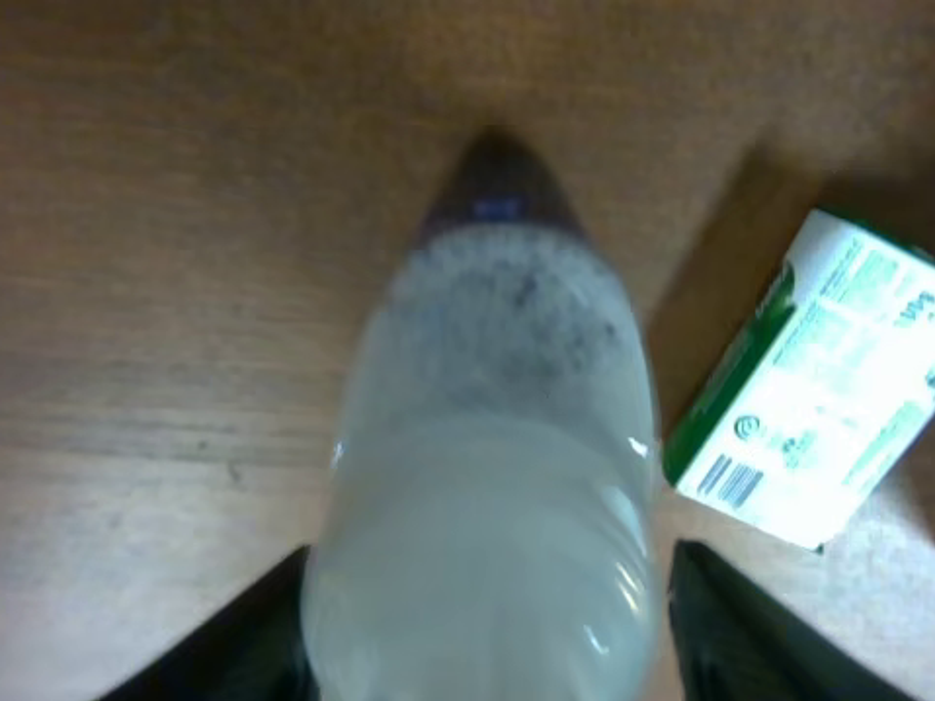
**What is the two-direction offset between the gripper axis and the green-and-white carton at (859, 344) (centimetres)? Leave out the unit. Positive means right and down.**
9.2, -0.2

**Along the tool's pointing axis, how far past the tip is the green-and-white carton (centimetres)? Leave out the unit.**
7.8

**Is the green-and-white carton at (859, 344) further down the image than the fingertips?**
no

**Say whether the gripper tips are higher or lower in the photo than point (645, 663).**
higher

